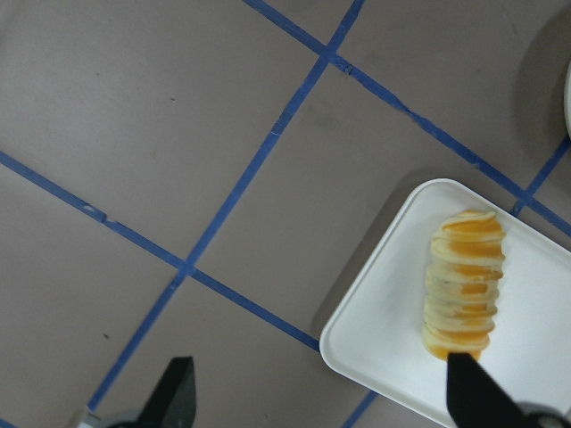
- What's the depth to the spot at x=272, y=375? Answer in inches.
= 16.9
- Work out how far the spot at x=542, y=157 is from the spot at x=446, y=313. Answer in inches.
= 7.0
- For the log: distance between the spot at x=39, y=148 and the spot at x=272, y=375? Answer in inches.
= 12.4
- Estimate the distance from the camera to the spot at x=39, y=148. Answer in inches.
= 14.7
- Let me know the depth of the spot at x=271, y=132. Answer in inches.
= 15.0
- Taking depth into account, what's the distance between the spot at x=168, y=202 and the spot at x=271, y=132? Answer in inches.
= 4.6
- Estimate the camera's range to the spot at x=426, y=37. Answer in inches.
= 14.6
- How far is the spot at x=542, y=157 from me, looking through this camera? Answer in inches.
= 15.7
